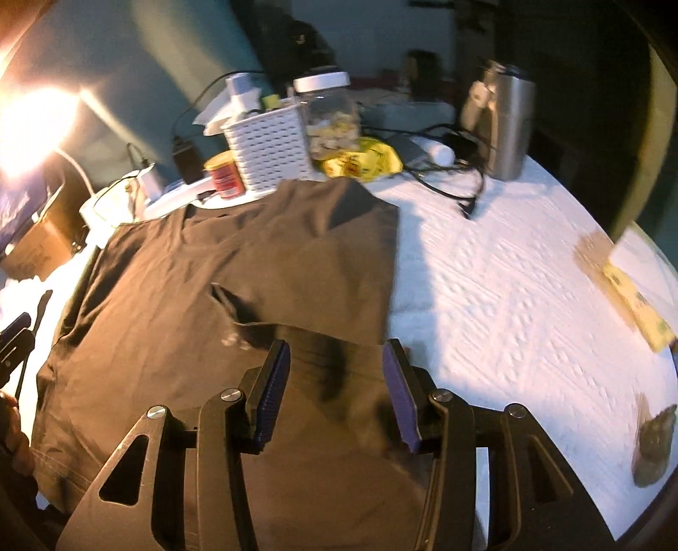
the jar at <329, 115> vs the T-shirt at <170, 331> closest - The T-shirt.
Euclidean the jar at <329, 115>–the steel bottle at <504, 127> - 222 mm.
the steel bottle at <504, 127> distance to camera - 234 mm.
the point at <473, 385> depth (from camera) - 144 mm.
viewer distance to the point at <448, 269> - 210 mm.
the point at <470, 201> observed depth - 257 mm.
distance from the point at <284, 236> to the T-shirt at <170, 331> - 149 mm.
